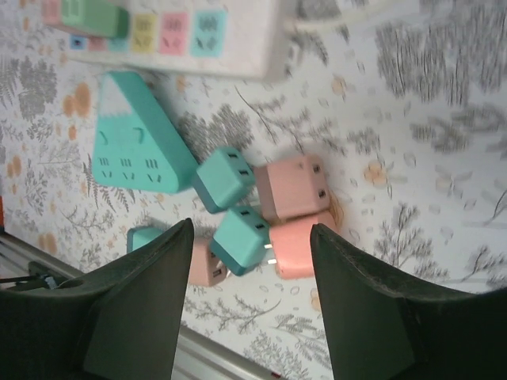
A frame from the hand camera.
If I stand where the camera is, which way do I move my hand to go from the white power strip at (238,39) to the teal triangular socket block at (141,153), right or left?

left

Asked to hand over the right-hand one of the two as seen in the picture, which would you give, the white power strip or the teal triangular socket block at (141,153)?

the white power strip

